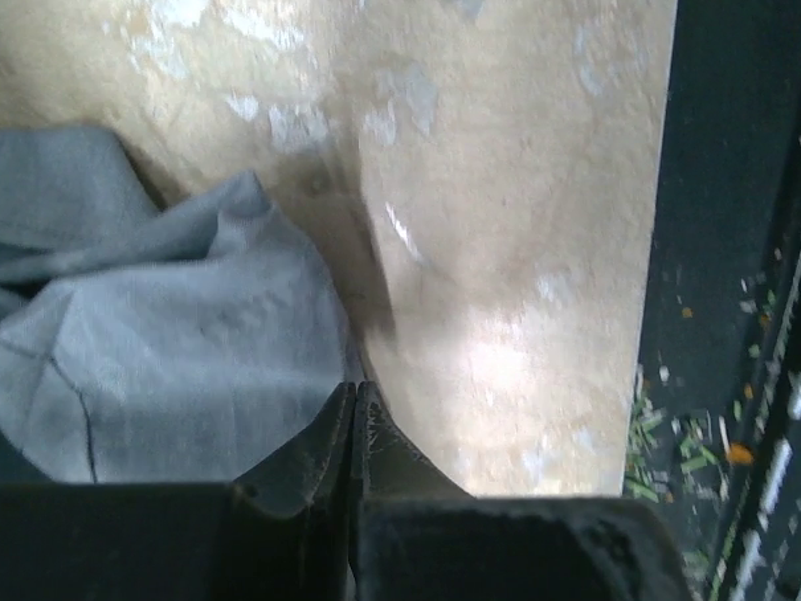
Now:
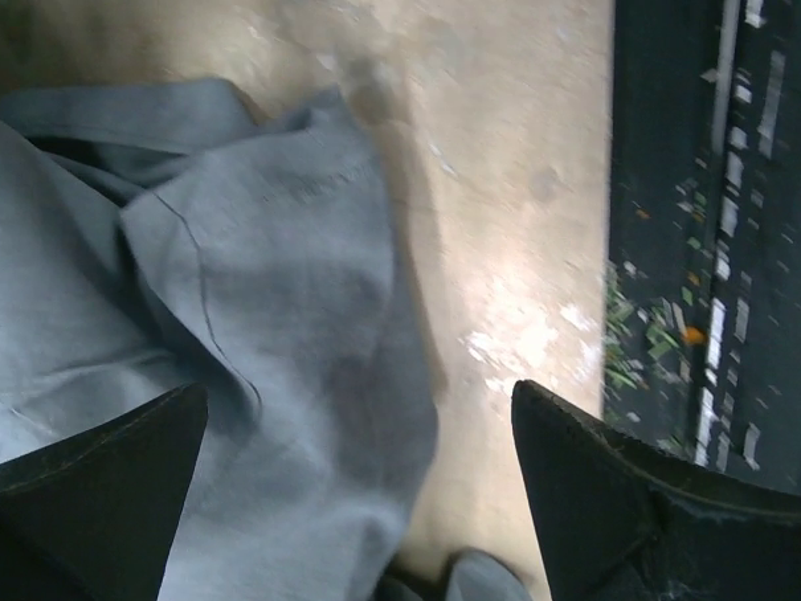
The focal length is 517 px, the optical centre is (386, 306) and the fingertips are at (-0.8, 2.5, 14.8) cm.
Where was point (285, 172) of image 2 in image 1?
[189, 304]
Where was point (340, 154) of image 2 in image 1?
[267, 269]
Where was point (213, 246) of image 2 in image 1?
[99, 389]
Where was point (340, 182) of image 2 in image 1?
[269, 304]
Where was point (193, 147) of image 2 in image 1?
[62, 237]
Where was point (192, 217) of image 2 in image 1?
[63, 357]
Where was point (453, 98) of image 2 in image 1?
[425, 166]
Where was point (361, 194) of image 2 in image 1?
[299, 316]
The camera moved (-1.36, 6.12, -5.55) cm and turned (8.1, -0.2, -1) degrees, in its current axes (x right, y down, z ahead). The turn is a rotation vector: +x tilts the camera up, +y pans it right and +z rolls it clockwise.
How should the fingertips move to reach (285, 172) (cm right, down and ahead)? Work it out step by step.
Same point in image 1: (189, 304)
Lens distortion: small
Without the rotation = (189, 304) rotated by (-8.1, 0.2, 1) degrees = (189, 374)
Parallax in y = 374 - 172 = 202 px
Pixels from centre = 374 - 306 = 68 px
Depth = (focal length · move down - pixels from centre · move ahead) / parallax = (517 · 6.12 - 68 · (-5.55)) / 202 = (3164.04 - (-377.4)) / 202 = 3541.44 / 202 = 17.5 cm
Right of the camera = (x - centre x) · depth / focal length = (285 - 386) · 17.5 / 517 = -3.4 cm
Down from the camera = (y - centre y) · depth / focal length = (172 - 306) · 17.5 / 517 = -4.5 cm
From the fingertips = (right, down, depth) - fingertips = (-3.4, -4.5, 17.5) - (-0.8, 2.5, 14.8) = (-2.6, -7.0, 2.7) cm
Would the fingertips close on that exact spot? no
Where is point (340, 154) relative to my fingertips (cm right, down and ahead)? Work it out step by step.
Same point in image 1: (267, 269)
Lens distortion: small
Without the rotation = (267, 269) rotated by (-8.1, 0.2, 1) degrees = (269, 340)
Parallax in y = 340 - 154 = 186 px
Pixels from centre = 340 - 306 = 34 px
Depth = (focal length · move down - pixels from centre · move ahead) / parallax = (517 · 6.12 - 34 · (-5.55)) / 186 = (3164.04 - (-188.7)) / 186 = 3352.74 / 186 = 18.0 cm
Right of the camera = (x - centre x) · depth / focal length = (340 - 386) · 18.0 / 517 = -1.6 cm
Down from the camera = (y - centre y) · depth / focal length = (154 - 306) · 18.0 / 517 = -5.3 cm
From the fingertips = (right, down, depth) - fingertips = (-1.6, -5.3, 18.0) - (-0.8, 2.5, 14.8) = (-0.8, -7.8, 3.2) cm
Would the fingertips close on that exact spot? no
